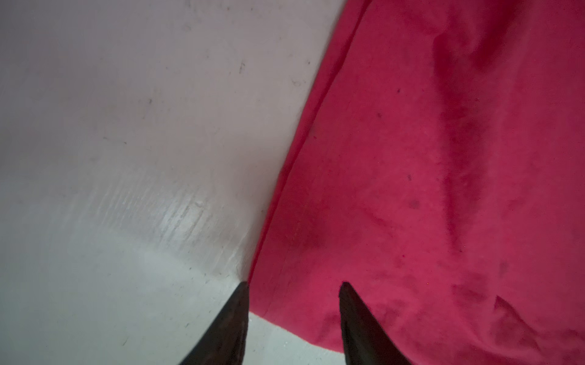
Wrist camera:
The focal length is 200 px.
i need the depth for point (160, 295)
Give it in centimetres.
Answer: 11.3
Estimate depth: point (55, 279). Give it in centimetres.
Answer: 10.2
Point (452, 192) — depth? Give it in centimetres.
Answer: 12.4
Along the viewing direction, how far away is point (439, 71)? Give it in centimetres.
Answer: 11.2
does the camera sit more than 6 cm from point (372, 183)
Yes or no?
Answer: Yes.
